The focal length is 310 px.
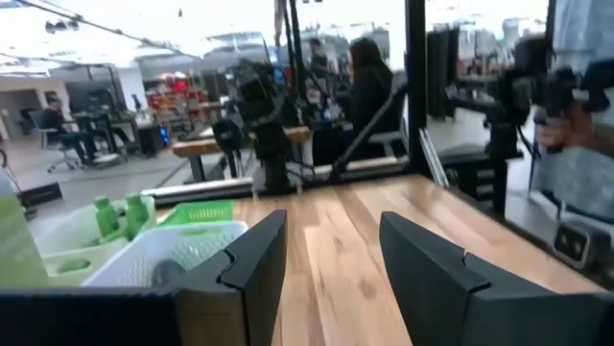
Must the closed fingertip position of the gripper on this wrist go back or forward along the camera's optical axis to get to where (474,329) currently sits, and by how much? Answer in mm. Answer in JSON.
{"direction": "back", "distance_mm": 52}

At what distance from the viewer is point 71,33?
3309 mm

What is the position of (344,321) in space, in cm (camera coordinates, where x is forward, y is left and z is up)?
(31.6, -3.7, -14.9)

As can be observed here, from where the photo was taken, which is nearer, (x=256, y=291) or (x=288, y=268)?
(x=256, y=291)

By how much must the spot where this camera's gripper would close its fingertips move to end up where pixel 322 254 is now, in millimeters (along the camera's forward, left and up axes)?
(326, -9, -91)

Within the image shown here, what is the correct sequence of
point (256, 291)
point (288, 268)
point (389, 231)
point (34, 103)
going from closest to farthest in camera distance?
1. point (256, 291)
2. point (389, 231)
3. point (288, 268)
4. point (34, 103)

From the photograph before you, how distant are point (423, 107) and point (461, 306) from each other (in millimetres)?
724

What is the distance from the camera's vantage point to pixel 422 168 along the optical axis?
70.1cm

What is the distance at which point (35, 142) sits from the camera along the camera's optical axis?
3.889 m

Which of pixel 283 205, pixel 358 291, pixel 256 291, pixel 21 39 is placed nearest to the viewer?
pixel 256 291

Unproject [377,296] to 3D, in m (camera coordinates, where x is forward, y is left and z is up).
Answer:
(0.344, -0.076, -0.134)

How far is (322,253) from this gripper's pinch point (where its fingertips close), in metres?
0.341

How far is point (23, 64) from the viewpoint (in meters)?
3.684

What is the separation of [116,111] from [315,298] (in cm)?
421.0

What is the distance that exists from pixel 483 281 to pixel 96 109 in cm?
463.6

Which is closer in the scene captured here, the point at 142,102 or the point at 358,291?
the point at 358,291

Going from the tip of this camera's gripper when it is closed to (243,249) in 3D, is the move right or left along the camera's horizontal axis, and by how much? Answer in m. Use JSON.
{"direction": "left", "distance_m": 0.026}

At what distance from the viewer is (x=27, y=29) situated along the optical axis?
10.667 ft

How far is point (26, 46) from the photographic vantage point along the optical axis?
3.315 m

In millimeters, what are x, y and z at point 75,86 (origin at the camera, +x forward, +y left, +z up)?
(3714, 2826, 1077)

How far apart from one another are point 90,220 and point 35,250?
0.755 feet

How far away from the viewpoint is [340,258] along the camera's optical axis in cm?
42.0

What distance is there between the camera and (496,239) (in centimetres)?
41.3

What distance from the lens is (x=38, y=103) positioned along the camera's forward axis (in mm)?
3775

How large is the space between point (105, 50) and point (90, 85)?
566 mm

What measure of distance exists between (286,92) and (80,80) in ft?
13.866
